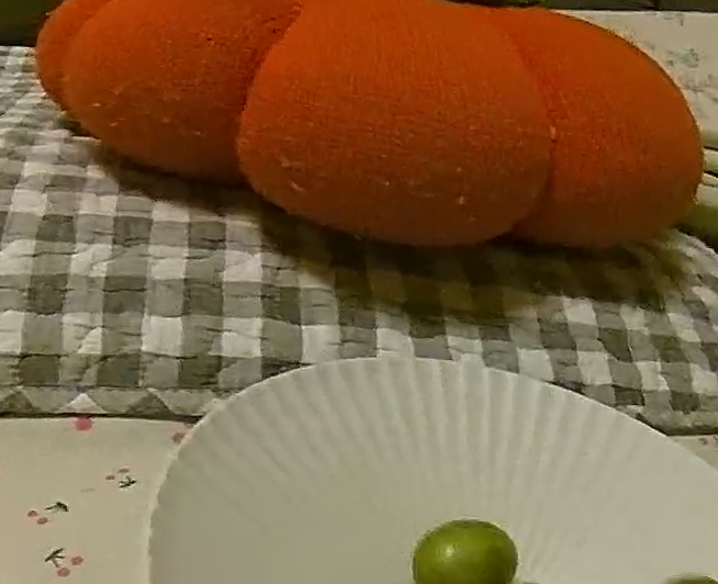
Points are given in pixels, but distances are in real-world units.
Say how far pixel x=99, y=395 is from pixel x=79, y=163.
approx 5.4 inches
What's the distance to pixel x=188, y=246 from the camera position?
Approximately 13.1 inches.
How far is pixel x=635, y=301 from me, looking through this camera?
Approximately 15.3 inches.
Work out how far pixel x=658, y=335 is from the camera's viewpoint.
I'd say 14.8 inches.
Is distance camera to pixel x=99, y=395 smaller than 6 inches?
no
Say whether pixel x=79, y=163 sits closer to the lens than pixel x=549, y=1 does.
yes
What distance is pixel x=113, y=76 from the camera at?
13.1 inches or so.
